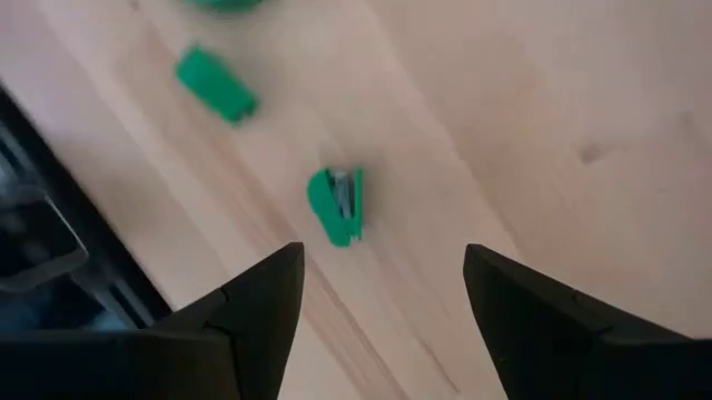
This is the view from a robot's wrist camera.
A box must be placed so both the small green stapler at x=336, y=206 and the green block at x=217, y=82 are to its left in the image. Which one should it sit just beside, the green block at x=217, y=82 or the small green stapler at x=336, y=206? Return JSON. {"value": "the small green stapler"}
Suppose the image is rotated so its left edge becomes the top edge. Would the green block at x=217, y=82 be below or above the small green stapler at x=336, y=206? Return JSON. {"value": "above"}
